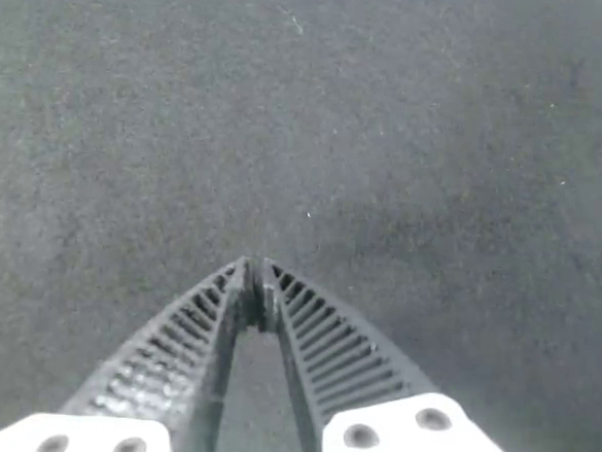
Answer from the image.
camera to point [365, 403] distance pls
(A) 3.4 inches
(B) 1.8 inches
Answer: (A)
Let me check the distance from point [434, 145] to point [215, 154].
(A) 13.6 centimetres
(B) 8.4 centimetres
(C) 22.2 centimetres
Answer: (B)
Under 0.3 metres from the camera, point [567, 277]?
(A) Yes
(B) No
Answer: (A)
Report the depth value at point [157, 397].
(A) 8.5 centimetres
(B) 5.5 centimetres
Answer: (A)
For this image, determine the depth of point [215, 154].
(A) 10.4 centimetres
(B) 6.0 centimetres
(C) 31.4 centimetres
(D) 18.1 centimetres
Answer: (D)
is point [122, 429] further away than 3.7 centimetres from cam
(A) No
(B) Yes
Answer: (B)
